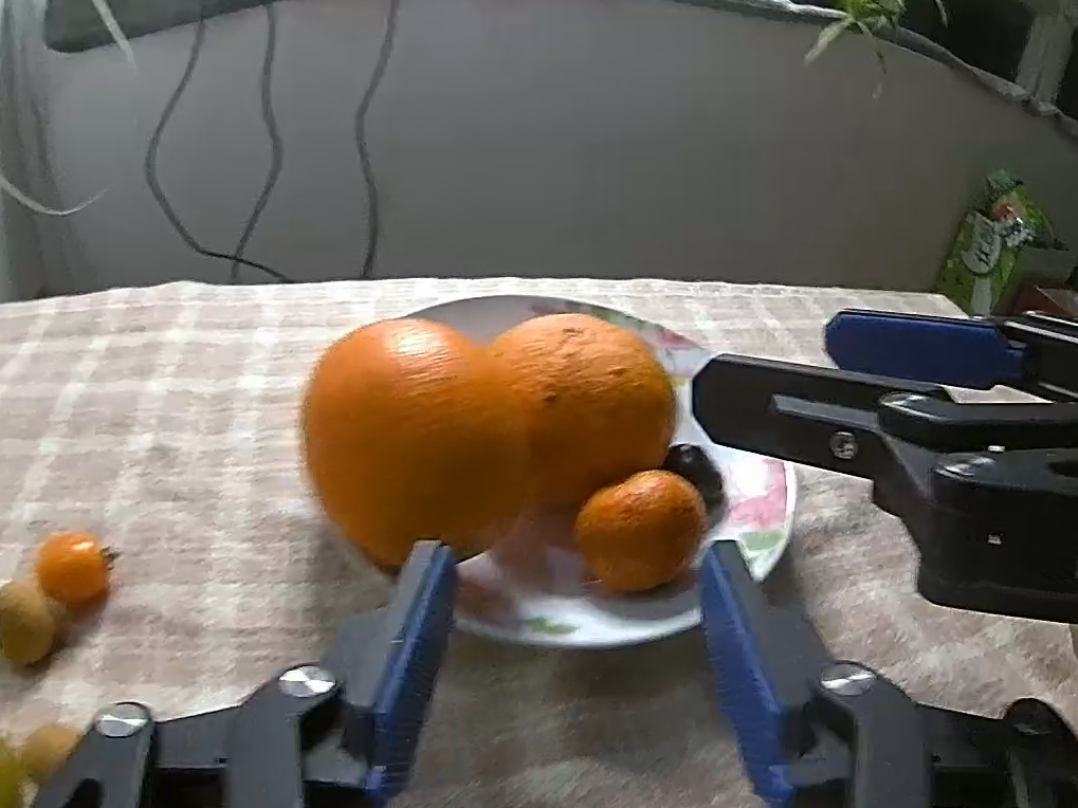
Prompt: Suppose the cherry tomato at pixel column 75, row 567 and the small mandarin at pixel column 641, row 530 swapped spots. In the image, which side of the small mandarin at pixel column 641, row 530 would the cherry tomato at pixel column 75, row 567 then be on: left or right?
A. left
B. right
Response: B. right

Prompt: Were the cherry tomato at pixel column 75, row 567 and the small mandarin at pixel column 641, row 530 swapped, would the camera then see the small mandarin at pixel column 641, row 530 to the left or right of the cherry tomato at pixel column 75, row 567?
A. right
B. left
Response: B. left

